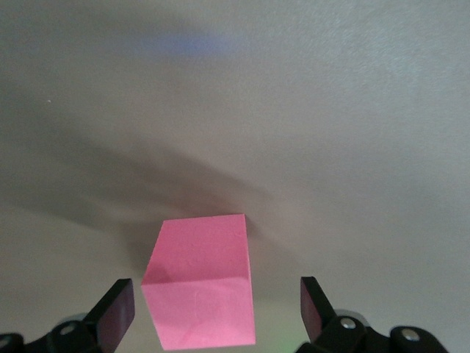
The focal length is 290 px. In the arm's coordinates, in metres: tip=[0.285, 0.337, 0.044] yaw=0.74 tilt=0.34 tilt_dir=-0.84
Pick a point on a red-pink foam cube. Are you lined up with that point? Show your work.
Red-pink foam cube: pixel (199, 290)
Where the gripper would land: (218, 281)
Offset right in the picture ≈ -0.008 m
Offset up in the picture ≈ 0.010 m (measured parallel to the ground, though from here the point appears below the landing spot)
Picture right, in the arm's axes = (cos(yaw), sin(yaw)) = (cos(0.74), sin(0.74)) = (0.738, 0.674)
Picture up, in the arm's axes = (-sin(yaw), cos(yaw)) = (-0.674, 0.738)
Move = offset right × picture right + offset up × picture up = -0.008 × (0.738, 0.674) + 0.010 × (-0.674, 0.738) = (-0.013, 0.002) m
Goal = tip + move = (0.285, 0.337) + (-0.013, 0.002) = (0.272, 0.339) m
Distance to move = √((-0.013)² + 0.002²) = 0.013 m
Lined up (within 0.02 m)? 0.013 < 0.02, so yes
